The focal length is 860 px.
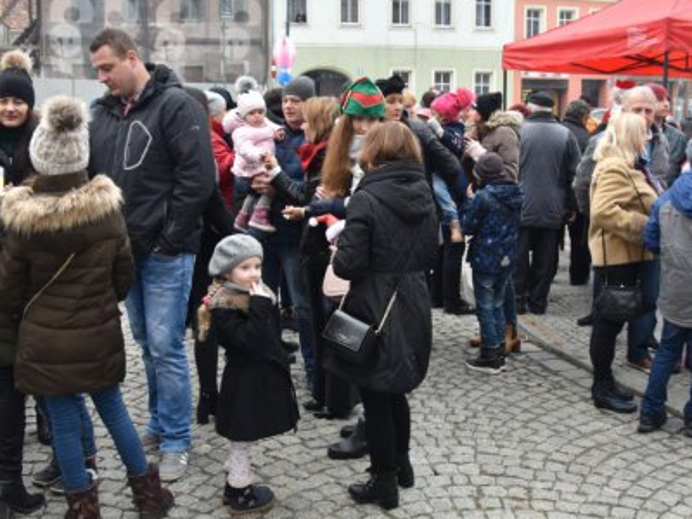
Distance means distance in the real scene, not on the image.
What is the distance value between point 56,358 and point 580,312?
17.7ft

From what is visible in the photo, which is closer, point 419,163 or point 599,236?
point 419,163

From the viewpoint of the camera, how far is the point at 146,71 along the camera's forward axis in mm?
4261

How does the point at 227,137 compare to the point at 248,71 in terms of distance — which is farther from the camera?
the point at 248,71

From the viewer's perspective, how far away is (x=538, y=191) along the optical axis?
7509 millimetres

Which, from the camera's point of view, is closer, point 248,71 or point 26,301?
point 26,301

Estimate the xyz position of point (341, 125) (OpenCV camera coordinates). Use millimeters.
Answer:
(-22, -724, 4635)

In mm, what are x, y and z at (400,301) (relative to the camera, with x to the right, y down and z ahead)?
(245, 189, 3850)

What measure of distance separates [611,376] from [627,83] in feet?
15.2

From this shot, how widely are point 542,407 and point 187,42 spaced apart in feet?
115

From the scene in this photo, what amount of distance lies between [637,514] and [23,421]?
9.18 feet

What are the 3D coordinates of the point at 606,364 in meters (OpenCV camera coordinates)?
(1.60, 0.64, 5.26)

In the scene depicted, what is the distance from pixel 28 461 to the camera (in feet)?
15.0

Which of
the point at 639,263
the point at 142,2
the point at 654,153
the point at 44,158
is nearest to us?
the point at 44,158

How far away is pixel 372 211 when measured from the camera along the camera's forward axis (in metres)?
3.79

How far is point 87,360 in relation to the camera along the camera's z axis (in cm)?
354

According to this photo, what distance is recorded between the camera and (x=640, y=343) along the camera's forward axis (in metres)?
6.08

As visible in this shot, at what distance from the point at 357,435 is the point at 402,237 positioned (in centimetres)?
130

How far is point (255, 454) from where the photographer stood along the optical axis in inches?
181

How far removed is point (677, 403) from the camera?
17.6 feet

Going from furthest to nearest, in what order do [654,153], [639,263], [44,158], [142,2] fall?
[142,2]
[654,153]
[639,263]
[44,158]

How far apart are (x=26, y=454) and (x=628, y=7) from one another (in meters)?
6.67

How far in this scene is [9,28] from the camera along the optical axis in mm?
41608
